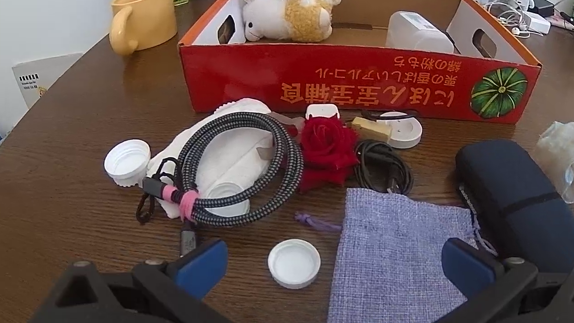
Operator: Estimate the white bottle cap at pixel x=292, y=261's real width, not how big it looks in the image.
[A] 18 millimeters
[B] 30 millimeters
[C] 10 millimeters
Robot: [B] 30 millimeters
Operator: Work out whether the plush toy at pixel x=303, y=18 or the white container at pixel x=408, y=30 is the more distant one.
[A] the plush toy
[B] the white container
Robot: [A] the plush toy
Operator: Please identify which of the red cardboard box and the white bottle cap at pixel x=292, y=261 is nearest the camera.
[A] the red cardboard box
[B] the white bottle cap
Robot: [B] the white bottle cap
